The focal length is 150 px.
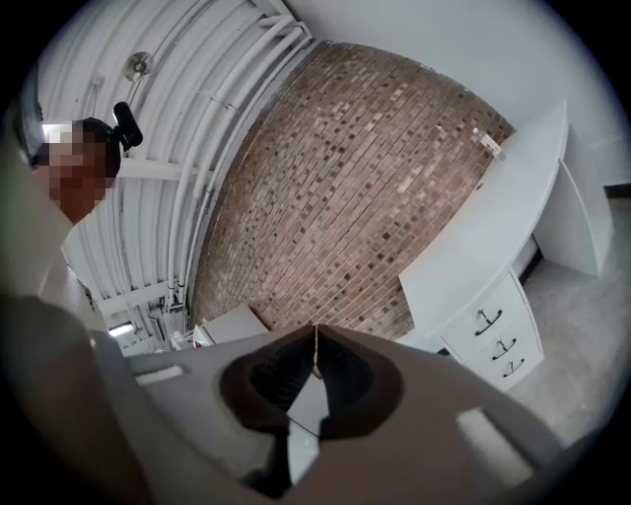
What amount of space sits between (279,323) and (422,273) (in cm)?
133.1

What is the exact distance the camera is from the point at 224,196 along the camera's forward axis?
1.471 metres

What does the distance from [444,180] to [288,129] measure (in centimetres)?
124.2

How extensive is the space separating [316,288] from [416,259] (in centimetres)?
75.1

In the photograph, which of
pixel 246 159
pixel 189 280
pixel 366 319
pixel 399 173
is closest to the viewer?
pixel 399 173

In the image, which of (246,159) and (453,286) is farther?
(246,159)

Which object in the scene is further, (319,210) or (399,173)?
(319,210)

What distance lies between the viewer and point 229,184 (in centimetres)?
141.5

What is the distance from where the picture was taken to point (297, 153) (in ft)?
3.483

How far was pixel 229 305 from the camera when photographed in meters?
1.737

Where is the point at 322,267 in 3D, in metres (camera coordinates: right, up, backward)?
(0.054, -0.127, -1.127)

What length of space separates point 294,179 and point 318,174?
210 millimetres

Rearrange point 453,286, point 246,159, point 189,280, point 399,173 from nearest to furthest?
point 453,286, point 399,173, point 246,159, point 189,280

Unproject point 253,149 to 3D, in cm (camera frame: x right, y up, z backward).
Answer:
(-59.9, 98.6, -122.2)

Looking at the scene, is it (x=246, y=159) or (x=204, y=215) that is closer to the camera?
(x=246, y=159)

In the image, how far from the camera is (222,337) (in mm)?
1055

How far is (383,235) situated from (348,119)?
2.878 feet

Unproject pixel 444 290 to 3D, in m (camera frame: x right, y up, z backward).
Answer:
(0.450, -0.138, -0.419)

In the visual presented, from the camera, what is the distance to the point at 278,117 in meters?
1.070

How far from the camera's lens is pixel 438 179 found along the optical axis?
72.3 centimetres

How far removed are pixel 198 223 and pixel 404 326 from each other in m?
2.282

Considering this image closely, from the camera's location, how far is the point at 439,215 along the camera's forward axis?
760 millimetres

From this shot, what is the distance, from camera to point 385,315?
98.9 cm
